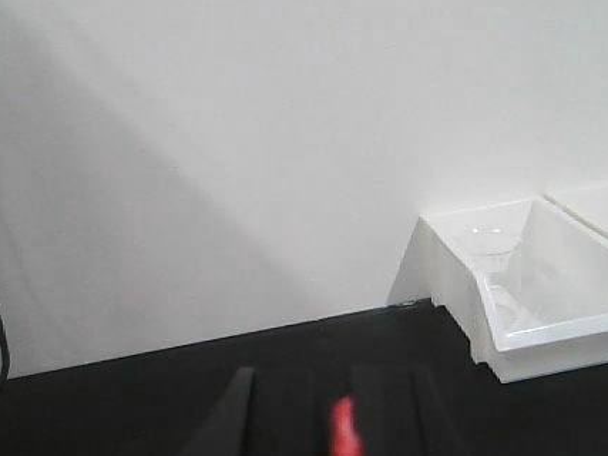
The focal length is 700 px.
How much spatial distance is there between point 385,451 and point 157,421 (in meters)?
0.671

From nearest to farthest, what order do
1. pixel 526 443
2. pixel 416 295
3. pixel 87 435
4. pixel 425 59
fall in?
pixel 526 443
pixel 87 435
pixel 425 59
pixel 416 295

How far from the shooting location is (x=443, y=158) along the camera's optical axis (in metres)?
0.825

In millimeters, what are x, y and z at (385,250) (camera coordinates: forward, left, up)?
(855, -99, -27)

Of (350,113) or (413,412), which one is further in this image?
(350,113)

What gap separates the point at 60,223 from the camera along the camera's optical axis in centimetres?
78.9

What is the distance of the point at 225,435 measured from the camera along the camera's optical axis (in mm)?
93

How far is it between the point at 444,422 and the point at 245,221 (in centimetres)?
72.6

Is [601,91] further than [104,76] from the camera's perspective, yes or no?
Yes

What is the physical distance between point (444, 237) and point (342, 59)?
0.743 ft

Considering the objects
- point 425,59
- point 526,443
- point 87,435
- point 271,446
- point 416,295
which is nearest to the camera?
point 271,446

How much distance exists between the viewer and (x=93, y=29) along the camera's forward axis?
0.726m

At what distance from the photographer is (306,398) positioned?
4.05 inches

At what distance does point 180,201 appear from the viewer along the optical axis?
0.798m

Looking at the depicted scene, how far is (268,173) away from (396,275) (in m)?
0.208

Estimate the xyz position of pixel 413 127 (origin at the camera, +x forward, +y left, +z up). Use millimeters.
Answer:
(806, -126, 115)

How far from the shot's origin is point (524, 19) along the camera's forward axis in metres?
0.781

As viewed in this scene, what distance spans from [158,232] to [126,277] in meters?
0.066

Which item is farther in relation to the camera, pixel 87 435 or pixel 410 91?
pixel 410 91

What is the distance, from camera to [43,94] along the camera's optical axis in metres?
0.741

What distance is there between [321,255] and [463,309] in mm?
184

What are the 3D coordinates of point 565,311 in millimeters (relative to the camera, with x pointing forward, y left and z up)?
(757, -285, -91)

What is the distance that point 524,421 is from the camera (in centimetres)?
63.4
